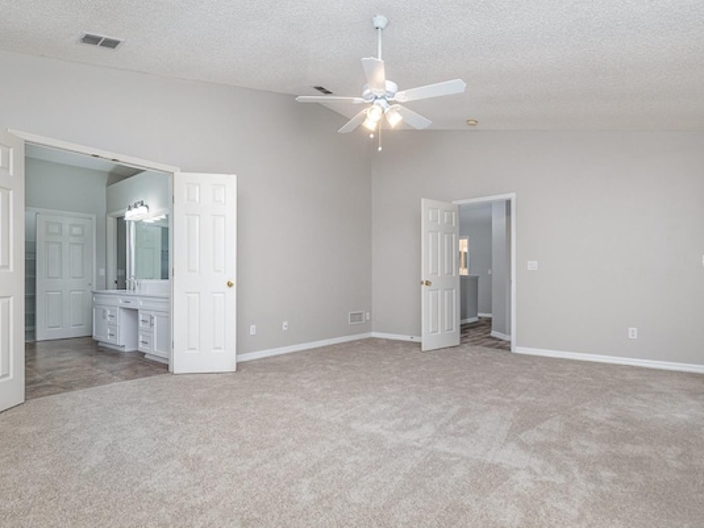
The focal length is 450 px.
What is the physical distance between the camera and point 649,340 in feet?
15.9

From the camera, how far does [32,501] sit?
200 cm

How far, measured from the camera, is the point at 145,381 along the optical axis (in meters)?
4.23

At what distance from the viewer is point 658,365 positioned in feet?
15.7

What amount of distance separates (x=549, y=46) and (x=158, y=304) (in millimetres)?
4641

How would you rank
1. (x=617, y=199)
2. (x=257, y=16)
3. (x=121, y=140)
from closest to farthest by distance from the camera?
(x=257, y=16) < (x=121, y=140) < (x=617, y=199)

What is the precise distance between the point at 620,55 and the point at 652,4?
2.26 ft

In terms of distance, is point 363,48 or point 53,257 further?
point 53,257

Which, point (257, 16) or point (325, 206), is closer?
point (257, 16)

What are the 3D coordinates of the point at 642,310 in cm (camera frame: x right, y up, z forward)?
(322, -51, 488)

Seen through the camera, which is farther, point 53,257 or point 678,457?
point 53,257

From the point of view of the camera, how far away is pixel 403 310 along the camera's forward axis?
6.64 meters

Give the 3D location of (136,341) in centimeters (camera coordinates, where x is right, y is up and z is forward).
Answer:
(-289, -104, 602)

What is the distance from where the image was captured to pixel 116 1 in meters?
3.01

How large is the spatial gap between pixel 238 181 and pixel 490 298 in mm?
7954

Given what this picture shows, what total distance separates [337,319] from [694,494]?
15.3ft

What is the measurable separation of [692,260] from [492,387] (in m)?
2.72

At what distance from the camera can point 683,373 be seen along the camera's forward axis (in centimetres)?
453

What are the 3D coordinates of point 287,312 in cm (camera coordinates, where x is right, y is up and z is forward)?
(-81, -61, 563)

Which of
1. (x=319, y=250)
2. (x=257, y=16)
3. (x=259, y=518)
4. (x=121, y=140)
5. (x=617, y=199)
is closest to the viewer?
(x=259, y=518)

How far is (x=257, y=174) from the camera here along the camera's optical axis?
533 centimetres

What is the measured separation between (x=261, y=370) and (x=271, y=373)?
0.58 feet

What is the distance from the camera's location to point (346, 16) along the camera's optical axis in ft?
10.2
